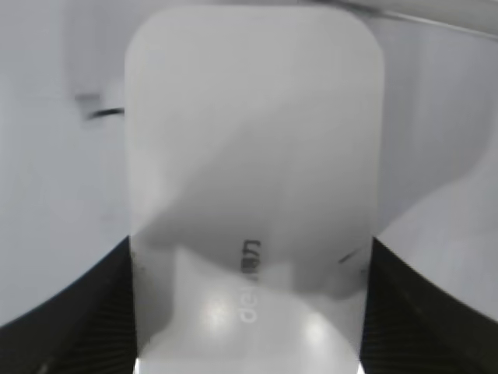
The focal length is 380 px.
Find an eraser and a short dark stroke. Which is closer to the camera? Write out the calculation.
Eraser: pixel (252, 156), depth ~ 9.3 cm
Short dark stroke: pixel (109, 112), depth ~ 11.8 cm
Compare the depths: 9.3 < 11.8
Answer: eraser
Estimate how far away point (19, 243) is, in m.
0.13
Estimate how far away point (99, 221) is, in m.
0.13
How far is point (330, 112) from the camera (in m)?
0.09
